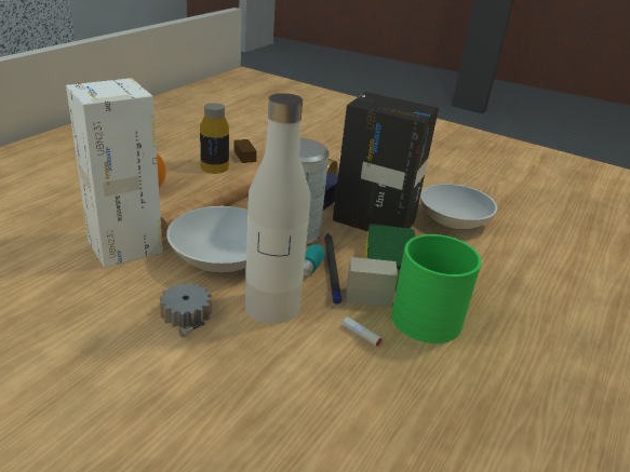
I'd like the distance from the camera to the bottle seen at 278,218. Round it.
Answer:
0.55 metres
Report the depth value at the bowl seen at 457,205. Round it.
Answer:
0.86 metres
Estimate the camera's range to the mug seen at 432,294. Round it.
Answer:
0.58 metres
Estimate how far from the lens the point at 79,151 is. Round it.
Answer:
0.63 metres
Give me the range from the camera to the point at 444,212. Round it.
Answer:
0.85 metres
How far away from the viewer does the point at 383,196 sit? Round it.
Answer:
0.76 metres
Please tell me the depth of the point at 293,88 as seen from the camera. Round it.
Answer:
1.28 metres
